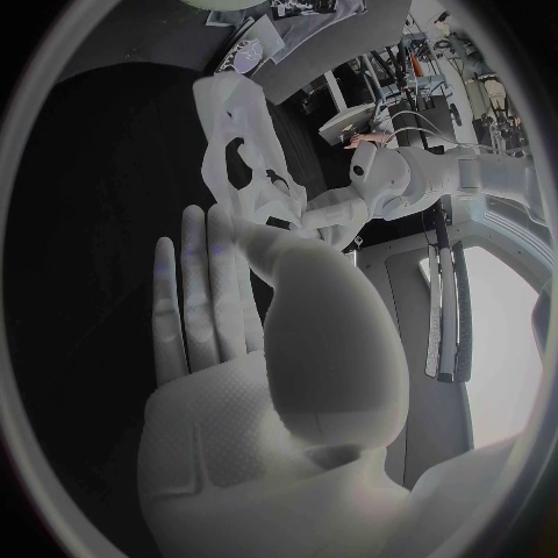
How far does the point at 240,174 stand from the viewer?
70.3cm

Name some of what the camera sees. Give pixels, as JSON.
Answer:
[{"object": "mask", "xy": [238, 140]}]

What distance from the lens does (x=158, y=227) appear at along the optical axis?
0.394 metres
